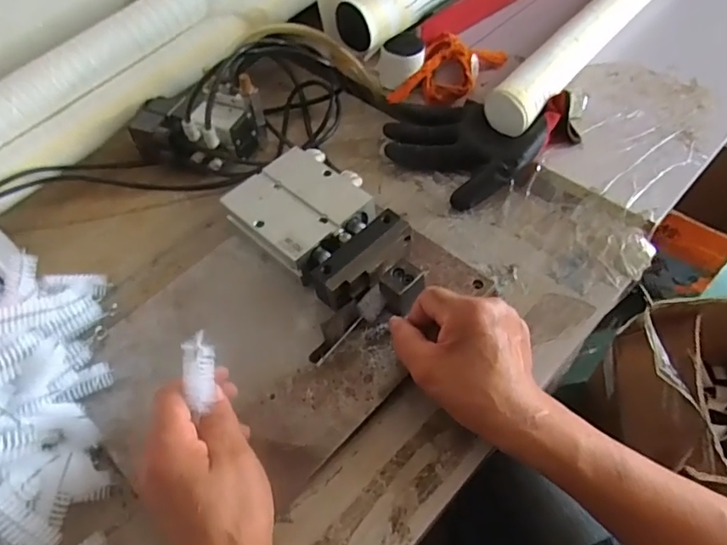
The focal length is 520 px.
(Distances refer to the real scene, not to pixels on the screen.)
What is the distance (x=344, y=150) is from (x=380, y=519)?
39.2 centimetres

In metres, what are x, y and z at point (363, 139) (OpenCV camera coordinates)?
(0.001, -0.155, 0.610)

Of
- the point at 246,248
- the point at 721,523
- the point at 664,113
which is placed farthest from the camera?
the point at 664,113

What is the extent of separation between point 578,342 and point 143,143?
482mm

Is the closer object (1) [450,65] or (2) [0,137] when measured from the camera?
(2) [0,137]

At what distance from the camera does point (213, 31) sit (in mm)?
595

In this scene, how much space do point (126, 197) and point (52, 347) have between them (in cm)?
24.2

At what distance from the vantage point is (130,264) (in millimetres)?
532

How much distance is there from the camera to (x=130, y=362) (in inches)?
17.82

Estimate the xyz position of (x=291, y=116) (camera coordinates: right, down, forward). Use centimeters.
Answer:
(-8.6, -18.7, 63.2)

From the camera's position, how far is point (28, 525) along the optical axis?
1.122 ft

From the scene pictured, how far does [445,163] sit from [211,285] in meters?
0.269

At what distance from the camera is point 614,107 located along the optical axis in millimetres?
571

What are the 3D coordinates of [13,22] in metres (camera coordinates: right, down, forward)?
(-0.370, -0.265, 0.567)

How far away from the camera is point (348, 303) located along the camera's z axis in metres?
0.436

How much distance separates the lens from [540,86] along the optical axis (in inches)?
20.77

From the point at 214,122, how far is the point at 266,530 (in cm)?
38.4

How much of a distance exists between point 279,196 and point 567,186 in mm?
281

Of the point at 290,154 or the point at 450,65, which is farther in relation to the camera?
the point at 450,65

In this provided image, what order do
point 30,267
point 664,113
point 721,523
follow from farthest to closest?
point 664,113, point 30,267, point 721,523

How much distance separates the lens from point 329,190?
0.489m

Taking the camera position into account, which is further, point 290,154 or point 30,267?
point 290,154

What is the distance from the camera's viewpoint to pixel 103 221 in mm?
576
